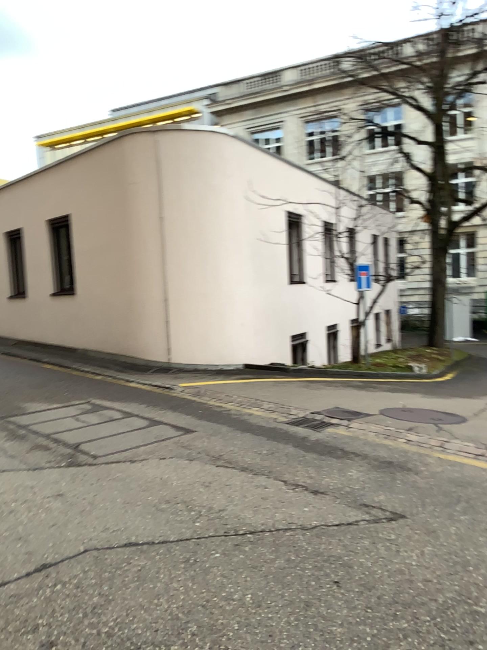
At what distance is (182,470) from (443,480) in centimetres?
212

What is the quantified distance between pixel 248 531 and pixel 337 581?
29.7 inches

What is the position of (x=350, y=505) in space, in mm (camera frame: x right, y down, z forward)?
(757, 1317, 3779)

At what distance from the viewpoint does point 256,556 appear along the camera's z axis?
10.1ft

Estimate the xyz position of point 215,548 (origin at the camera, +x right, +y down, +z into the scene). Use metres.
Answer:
(-0.16, 1.36, 3.17)

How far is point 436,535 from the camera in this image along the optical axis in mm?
3273

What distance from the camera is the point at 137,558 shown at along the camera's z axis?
3.04 metres

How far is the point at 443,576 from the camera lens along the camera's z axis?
283 centimetres

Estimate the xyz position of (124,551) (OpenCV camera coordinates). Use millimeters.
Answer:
(-688, 1357, 3129)

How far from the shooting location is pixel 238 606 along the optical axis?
260 centimetres

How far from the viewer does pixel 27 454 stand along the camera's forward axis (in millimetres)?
4988

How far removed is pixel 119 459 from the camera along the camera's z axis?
4.86 meters

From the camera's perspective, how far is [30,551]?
124 inches

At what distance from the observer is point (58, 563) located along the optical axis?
299 cm
